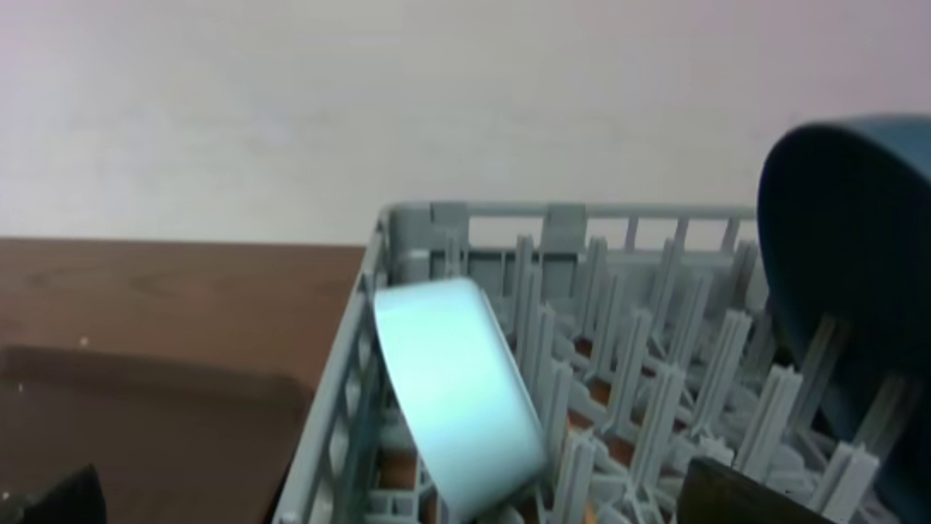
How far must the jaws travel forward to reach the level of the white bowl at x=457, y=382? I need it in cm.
12.0cm.
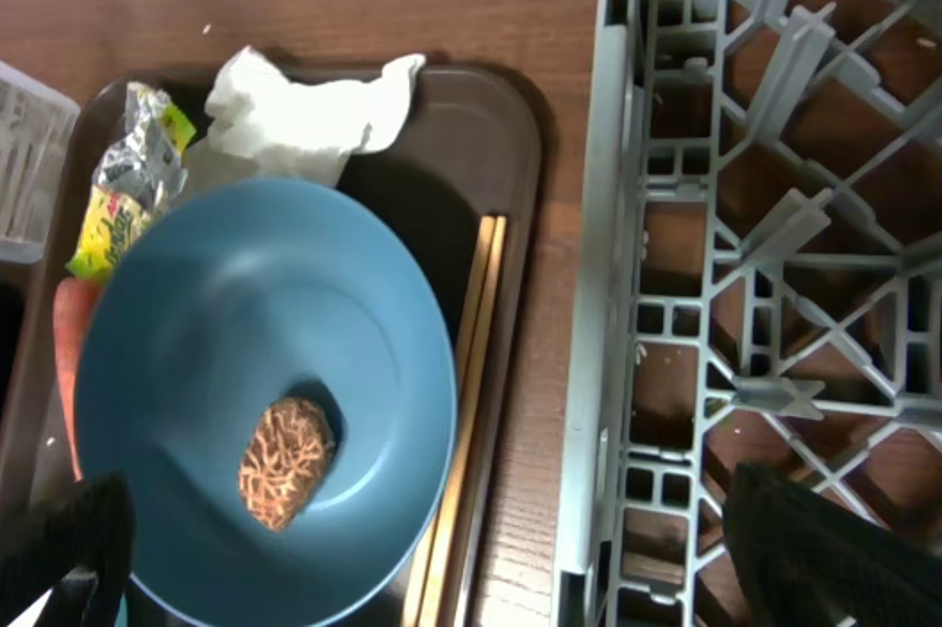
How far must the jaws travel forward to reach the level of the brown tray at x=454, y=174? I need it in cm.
21.7cm.
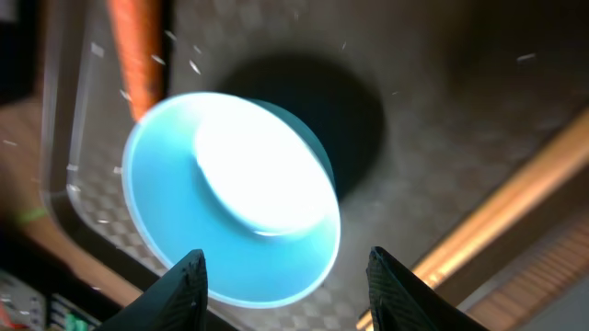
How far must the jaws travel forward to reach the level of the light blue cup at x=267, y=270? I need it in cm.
6.1cm.
